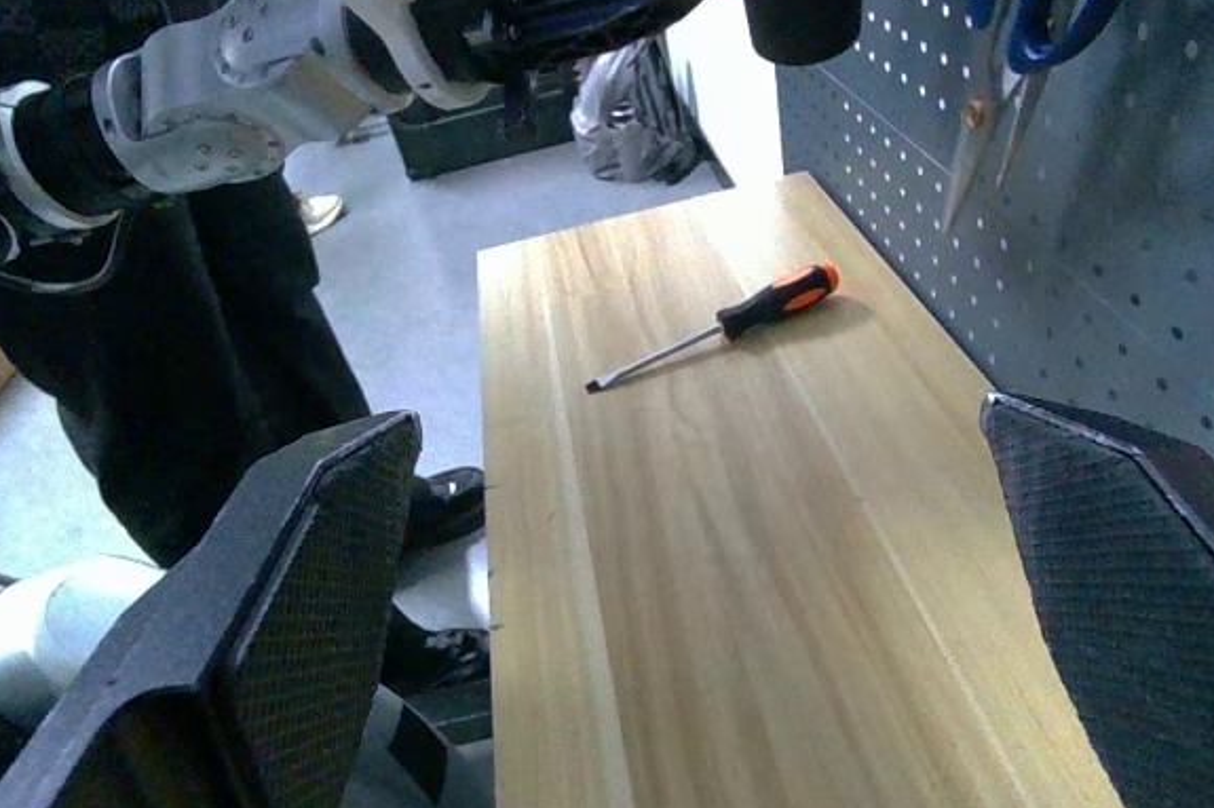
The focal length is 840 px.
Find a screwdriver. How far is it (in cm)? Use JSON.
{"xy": [805, 287], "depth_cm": 54.3}
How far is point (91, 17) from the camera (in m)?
0.61
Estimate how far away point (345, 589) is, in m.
0.08
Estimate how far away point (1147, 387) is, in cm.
33.1
